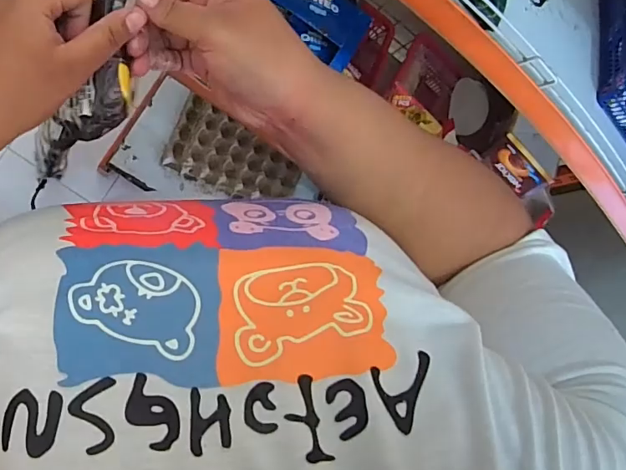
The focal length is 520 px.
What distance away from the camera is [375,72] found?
3.008ft

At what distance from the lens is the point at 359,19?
2.530 feet

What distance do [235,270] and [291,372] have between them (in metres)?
0.061

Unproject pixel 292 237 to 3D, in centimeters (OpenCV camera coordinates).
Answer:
(-1.1, 0.1, 27.6)

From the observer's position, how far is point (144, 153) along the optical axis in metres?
1.249

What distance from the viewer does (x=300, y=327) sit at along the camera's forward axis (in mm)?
230

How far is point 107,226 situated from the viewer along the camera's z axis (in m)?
0.253

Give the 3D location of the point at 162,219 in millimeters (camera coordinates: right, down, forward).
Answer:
(-82, -9, 272)

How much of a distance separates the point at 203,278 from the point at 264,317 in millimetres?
35

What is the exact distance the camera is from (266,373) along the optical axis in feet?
0.698

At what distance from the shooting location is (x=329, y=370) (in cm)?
21.5

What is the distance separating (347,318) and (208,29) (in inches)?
6.46

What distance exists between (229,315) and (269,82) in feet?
0.411

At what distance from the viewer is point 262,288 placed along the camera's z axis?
243 mm

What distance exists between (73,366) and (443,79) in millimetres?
1056

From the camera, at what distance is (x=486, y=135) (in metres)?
0.942

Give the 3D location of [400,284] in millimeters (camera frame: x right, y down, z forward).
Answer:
(45, 25, 259)
